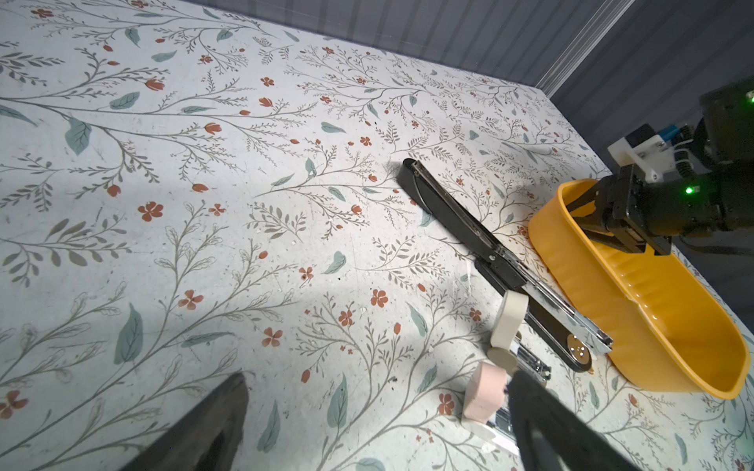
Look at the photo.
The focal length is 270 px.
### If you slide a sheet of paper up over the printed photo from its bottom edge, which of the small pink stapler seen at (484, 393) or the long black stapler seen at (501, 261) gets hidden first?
The small pink stapler.

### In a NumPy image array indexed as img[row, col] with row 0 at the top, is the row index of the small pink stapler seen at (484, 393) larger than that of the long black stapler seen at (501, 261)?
Yes.

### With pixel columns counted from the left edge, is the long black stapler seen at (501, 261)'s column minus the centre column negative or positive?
Positive.

